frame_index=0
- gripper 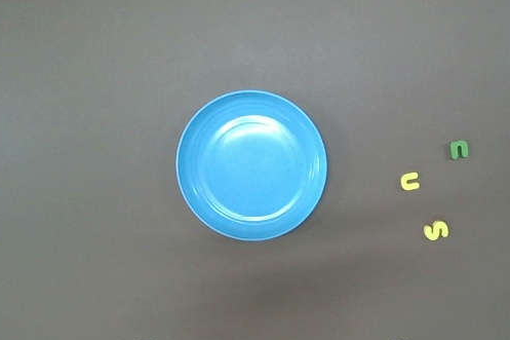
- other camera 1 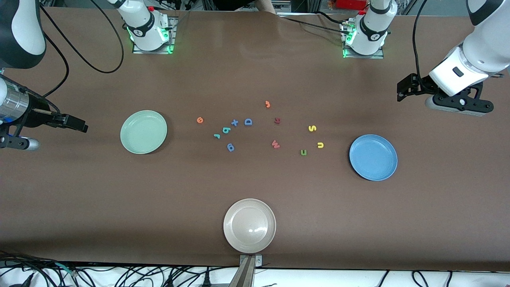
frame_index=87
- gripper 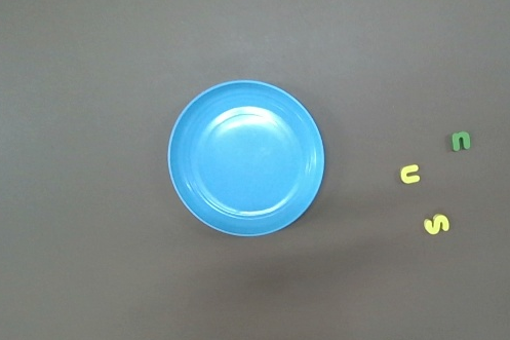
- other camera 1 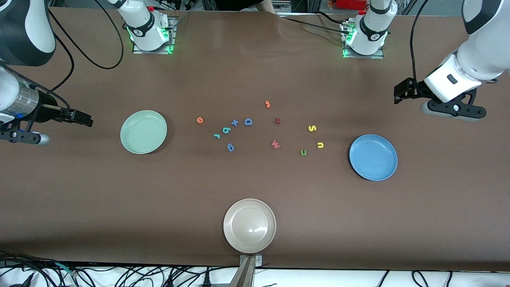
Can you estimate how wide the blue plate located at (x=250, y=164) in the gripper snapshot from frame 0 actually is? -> Looks like 20.0 centimetres.
